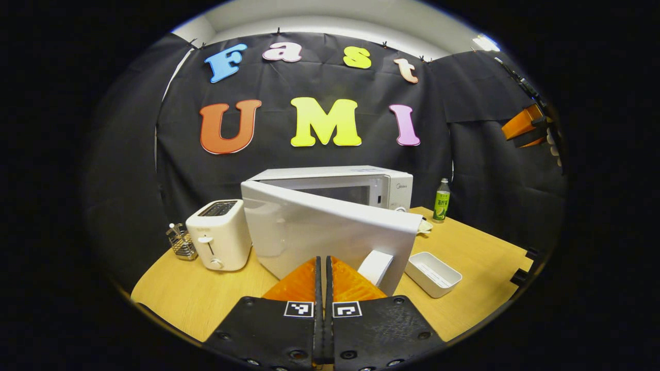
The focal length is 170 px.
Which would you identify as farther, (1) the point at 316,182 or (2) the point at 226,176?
(2) the point at 226,176

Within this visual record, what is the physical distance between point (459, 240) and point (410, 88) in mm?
1056

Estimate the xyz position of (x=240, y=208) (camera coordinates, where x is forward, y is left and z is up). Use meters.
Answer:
(0.415, 0.247, -0.066)

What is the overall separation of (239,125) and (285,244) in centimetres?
70.3

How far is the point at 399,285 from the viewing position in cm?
28.0

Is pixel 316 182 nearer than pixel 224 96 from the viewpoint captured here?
Yes

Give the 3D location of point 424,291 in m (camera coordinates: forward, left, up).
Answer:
(0.240, -0.209, -0.254)

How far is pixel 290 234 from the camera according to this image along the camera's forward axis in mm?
206

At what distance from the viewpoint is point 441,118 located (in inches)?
32.97

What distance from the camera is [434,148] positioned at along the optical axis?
89.2cm

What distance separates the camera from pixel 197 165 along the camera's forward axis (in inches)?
23.63

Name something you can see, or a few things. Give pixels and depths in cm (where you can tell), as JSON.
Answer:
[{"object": "white toaster", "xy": [216, 234], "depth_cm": 29.5}, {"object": "wire basket", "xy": [181, 241]}, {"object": "door handle", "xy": [375, 267], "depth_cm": 11.8}]

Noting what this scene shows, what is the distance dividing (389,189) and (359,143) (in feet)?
1.77

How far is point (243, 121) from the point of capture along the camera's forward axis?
65.2 centimetres

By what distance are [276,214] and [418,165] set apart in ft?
3.16

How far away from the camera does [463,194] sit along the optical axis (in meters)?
0.80

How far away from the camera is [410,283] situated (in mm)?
281

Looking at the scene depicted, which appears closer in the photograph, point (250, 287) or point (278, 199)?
point (278, 199)
